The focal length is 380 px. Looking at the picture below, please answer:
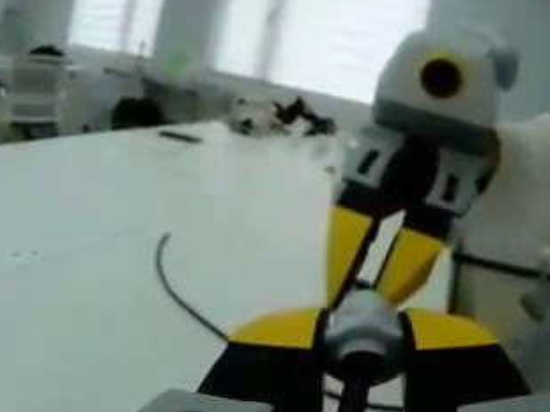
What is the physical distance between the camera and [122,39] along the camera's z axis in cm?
322.1

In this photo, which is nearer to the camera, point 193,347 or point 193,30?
point 193,347

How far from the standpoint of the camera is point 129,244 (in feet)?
2.091

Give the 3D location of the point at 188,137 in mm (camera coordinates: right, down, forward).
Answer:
(-358, -266, 1479)

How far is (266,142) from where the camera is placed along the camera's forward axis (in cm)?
163.8

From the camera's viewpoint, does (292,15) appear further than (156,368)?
Yes

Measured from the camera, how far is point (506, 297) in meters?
2.005

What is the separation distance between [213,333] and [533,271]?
8.533 ft

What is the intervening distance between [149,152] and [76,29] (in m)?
3.478

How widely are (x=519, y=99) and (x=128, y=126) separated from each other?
7.464 ft

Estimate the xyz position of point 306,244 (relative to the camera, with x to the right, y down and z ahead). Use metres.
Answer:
(0.063, 0.080, 0.762)

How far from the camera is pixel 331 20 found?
7.718 ft

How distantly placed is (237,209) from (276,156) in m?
0.587

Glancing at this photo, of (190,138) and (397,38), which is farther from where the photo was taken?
(397,38)

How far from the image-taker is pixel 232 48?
8.990 feet

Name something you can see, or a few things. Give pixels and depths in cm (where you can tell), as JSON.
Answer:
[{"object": "table", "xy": [38, 324]}, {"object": "gland", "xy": [366, 336], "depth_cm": 9.0}]

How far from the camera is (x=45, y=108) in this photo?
8.156 ft

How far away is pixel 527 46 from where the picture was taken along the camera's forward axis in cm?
181.8
